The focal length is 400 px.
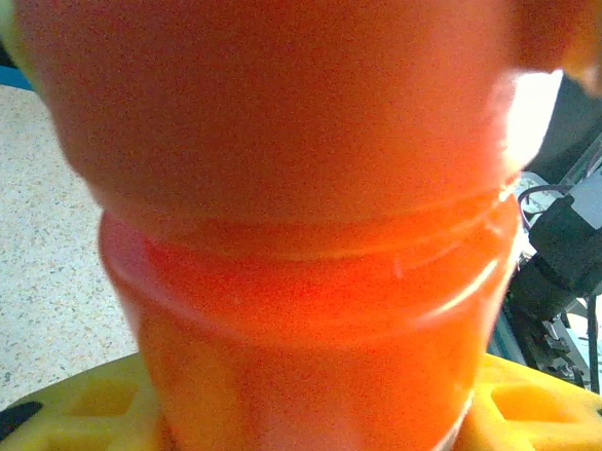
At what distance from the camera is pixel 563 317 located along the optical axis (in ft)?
1.598

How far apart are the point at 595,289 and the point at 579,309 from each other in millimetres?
147

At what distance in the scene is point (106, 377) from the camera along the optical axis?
2.93 inches

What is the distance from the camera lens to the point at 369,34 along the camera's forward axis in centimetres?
3.6

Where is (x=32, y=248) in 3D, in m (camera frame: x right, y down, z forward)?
(-0.251, 0.021, 0.377)

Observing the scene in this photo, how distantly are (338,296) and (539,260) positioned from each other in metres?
0.469

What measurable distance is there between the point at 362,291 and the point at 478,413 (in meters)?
0.035

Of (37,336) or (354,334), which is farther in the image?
(37,336)

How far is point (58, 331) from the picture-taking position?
0.327m

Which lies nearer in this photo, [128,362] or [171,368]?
[171,368]

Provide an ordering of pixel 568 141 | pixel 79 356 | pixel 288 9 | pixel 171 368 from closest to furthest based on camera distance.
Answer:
pixel 288 9 → pixel 171 368 → pixel 79 356 → pixel 568 141

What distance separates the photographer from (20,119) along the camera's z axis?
50.5 centimetres

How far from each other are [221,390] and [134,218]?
0.082 feet

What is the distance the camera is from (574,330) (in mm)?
475

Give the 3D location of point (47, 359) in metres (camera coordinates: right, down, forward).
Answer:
(-0.194, 0.102, 0.311)

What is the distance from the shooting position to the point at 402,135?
0.133 ft

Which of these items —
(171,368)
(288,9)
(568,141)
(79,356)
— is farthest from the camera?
(568,141)

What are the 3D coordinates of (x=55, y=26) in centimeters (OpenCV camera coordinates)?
(-2.4, -2.0, 3.9)

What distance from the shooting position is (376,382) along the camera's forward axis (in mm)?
50

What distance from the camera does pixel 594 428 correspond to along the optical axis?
2.36 inches

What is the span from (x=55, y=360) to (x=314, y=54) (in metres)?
0.355

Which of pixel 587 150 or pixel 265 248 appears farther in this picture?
pixel 587 150

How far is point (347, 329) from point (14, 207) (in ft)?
1.525
